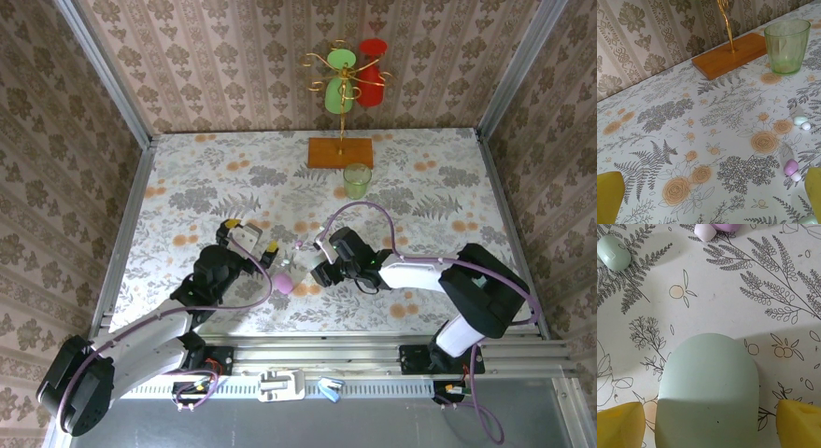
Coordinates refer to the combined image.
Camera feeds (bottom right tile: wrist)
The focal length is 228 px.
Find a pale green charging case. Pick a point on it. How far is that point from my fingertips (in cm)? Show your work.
Where the fingertips would meet: pixel (710, 412), depth ≈ 9.3 cm
Pale green charging case: pixel (709, 401), depth ≈ 8.2 cm
Forward = object depth - fingertip depth = 8.2 - 9.3 = -1.1 cm
Right of the fingertips ≈ -0.1 cm
Down from the fingertips ≈ -0.8 cm
Total distance = √(forward² + right² + down²) = √((-1.1)² + (-0.1)² + (-0.8)²) = 1.4 cm
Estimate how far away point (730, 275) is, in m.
0.124
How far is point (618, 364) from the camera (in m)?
0.123
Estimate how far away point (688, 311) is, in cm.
12.3
